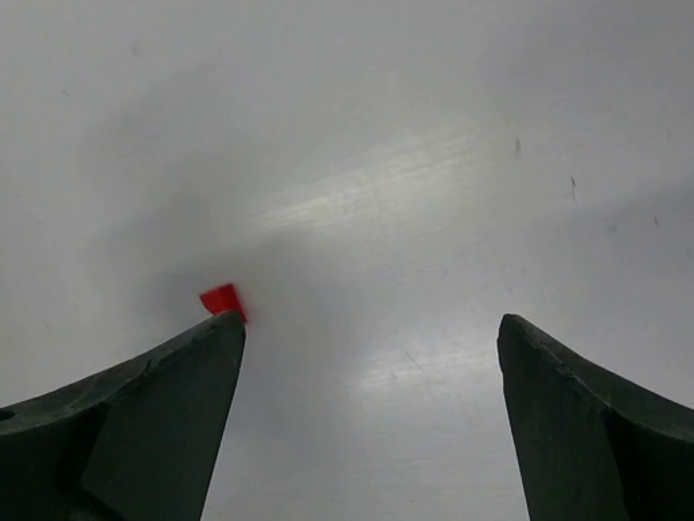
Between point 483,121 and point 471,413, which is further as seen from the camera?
point 471,413

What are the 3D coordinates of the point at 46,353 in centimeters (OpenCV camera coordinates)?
(-27.3, 8.5, 49.9)

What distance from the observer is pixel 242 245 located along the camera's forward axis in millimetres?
372

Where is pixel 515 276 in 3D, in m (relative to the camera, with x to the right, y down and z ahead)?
(0.095, 0.009, 0.291)

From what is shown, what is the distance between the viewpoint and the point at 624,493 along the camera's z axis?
0.065m

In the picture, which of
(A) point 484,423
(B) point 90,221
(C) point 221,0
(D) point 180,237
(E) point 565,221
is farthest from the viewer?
(B) point 90,221

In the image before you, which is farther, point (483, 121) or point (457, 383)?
point (457, 383)

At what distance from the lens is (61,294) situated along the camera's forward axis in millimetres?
472

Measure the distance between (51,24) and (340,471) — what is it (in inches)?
15.45

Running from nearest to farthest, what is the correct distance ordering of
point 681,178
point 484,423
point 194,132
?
point 681,178 → point 484,423 → point 194,132

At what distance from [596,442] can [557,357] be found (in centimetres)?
3.1

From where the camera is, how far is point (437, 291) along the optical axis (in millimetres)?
314

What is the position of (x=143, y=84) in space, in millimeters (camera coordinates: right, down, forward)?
(-143, -124, 382)

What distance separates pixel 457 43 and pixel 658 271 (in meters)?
0.159

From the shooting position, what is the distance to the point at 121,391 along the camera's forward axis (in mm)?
92

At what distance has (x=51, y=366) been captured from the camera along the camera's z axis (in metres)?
0.499

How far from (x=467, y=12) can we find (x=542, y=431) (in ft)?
0.783

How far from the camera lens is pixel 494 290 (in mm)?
298

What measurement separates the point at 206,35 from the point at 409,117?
15.1cm

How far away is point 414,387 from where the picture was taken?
1.096ft

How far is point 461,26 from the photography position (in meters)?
0.276

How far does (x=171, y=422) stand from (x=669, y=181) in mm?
248

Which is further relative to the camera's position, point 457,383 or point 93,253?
point 93,253
